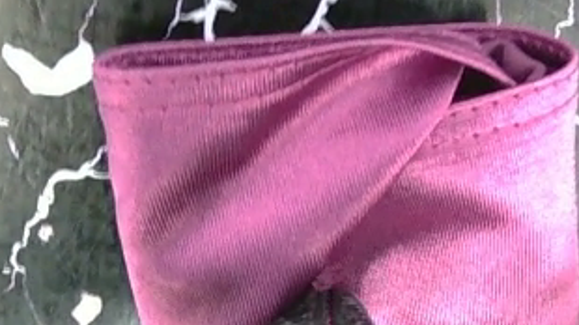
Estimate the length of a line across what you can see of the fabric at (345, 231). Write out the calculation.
Actual span ≈ 9.3 cm
Edges: (121, 235), (576, 228)
Span in pixels = sqrt((576 - 121)^2 + (235 - 228)^2) = 455 px
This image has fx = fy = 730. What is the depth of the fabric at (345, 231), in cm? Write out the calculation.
Depth = focal length * actual span / span in pixels = 730 * 9.3 / 455 = 14.9 cm
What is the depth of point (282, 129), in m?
0.130
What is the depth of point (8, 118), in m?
0.126
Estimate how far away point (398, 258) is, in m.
0.145
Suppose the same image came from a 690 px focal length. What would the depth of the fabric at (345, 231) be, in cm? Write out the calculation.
Depth = focal length * actual span / span in pixels = 690 * 9.3 / 455 = 14.1 cm
